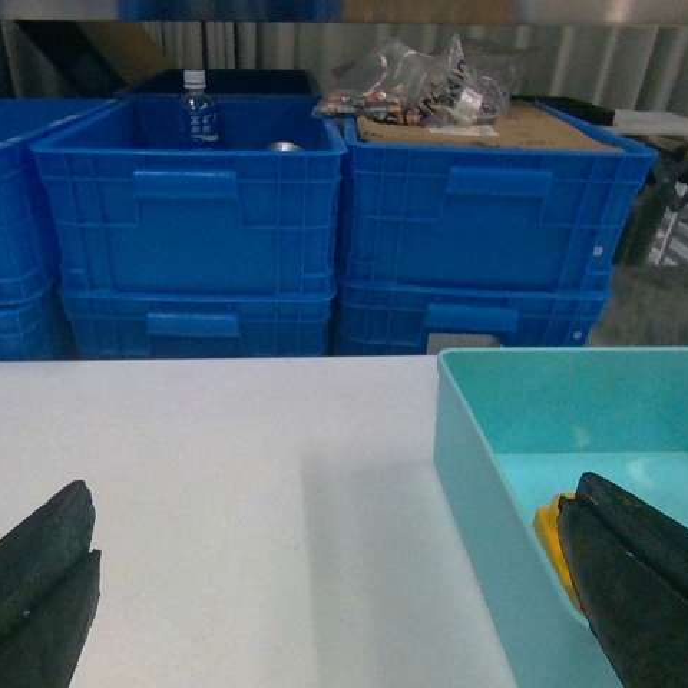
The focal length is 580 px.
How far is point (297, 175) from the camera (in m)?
0.58
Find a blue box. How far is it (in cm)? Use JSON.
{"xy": [158, 218], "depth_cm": 59.9}
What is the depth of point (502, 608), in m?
0.33
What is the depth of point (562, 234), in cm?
63.9
